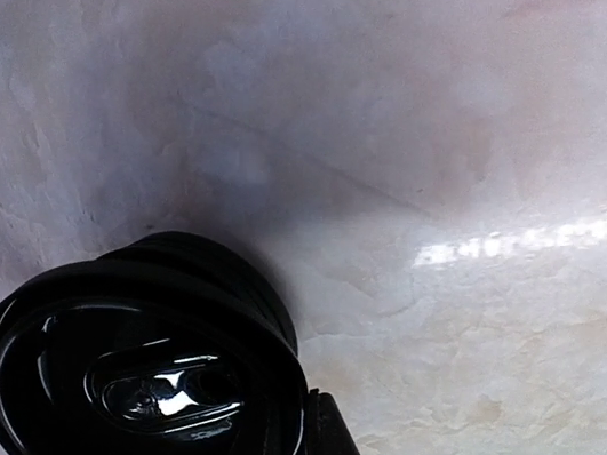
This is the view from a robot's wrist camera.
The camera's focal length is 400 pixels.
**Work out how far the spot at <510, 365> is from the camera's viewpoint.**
0.141 meters.

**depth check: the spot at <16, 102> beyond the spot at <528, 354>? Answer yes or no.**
Yes

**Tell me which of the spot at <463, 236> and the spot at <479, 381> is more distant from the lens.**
The farther one is the spot at <479, 381>.

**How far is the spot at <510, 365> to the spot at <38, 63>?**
I'd say 0.249 meters.

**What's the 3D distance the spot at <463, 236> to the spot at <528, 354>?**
Looks like 0.060 meters.

